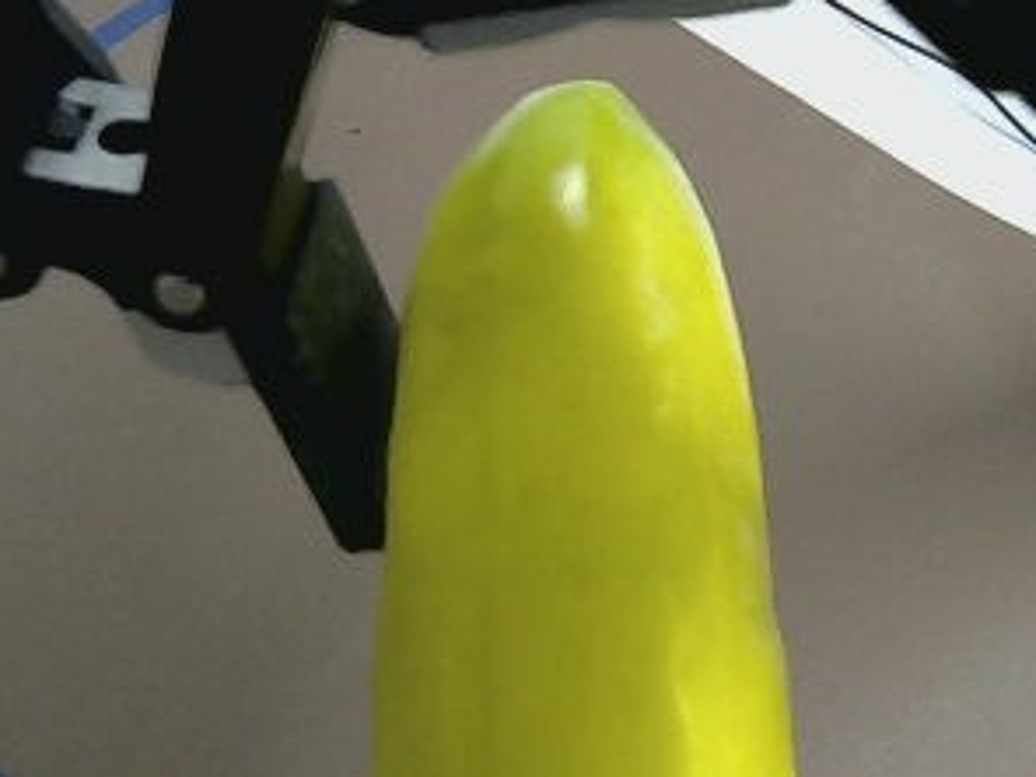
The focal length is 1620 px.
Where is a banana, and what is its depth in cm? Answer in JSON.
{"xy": [586, 768], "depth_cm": 13.6}
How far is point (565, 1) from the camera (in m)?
0.12
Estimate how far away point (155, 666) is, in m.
0.42
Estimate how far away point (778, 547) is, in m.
0.49
